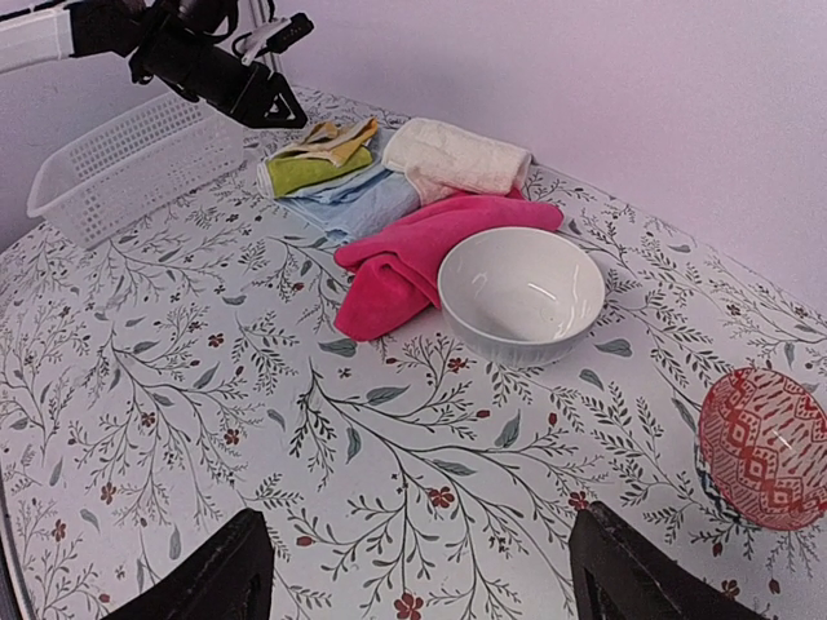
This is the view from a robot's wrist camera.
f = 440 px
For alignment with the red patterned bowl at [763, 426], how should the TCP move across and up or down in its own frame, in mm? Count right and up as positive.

[254, -96]

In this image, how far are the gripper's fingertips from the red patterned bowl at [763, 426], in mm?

297

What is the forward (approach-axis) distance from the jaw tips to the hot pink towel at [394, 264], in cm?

24.4

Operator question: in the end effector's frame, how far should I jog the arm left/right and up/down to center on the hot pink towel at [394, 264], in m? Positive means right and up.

[-0.016, -0.021]

